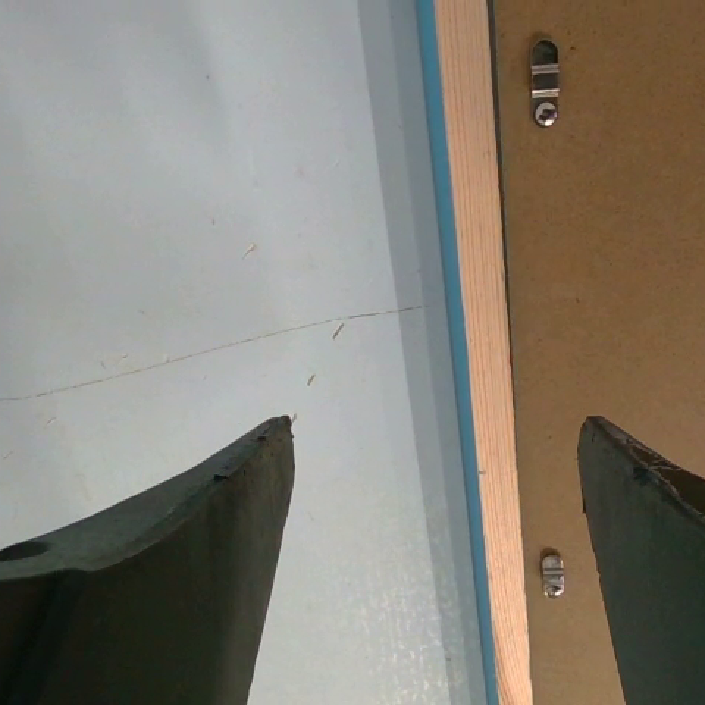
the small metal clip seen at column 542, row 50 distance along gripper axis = 4.4 in
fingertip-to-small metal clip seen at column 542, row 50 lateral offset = 1.3 in right
